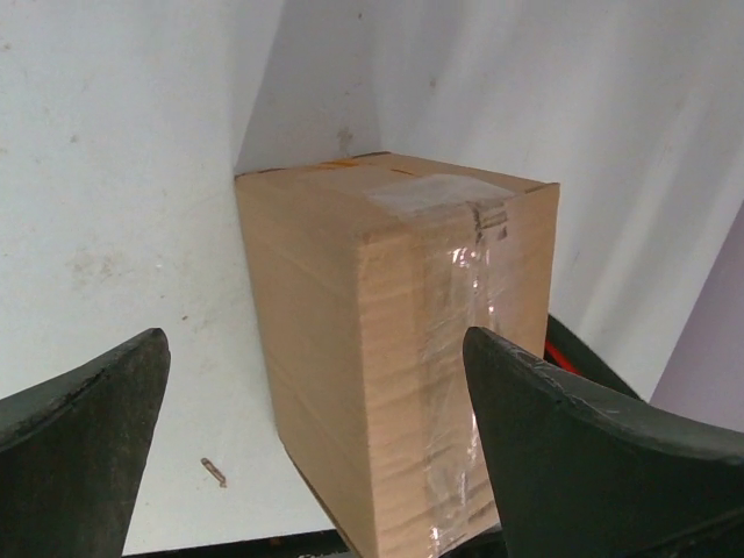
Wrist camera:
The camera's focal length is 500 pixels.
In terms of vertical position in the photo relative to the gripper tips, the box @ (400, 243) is further up.
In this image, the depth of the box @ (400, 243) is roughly 16.5 cm.
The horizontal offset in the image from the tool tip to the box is 2.8 cm right.
